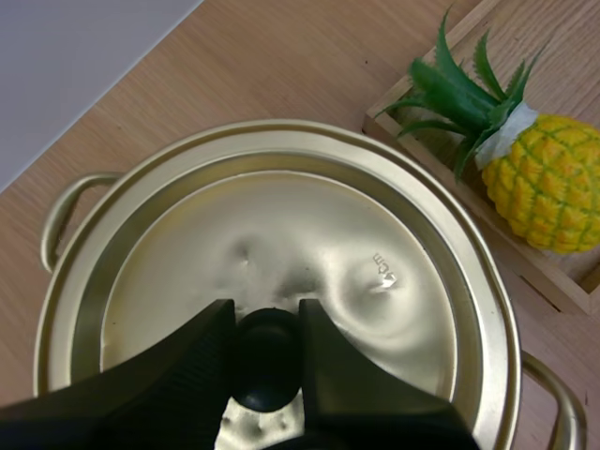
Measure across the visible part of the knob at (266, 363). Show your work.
Actual span ~ 3.2 cm
Opposite edges: (266, 308), (266, 412)
Apparent span = 412 - 308 = 104 px
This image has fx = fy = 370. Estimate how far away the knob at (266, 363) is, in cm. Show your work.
Depth = focal length * actual span / apparent span = 370 * 3.2 / 104 = 11.4 cm
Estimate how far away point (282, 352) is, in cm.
11.3
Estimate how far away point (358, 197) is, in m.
0.145
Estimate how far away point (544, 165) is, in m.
0.161
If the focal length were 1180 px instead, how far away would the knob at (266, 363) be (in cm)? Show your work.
Depth = focal length * actual span / apparent span = 1180 * 3.2 / 104 = 36.3 cm
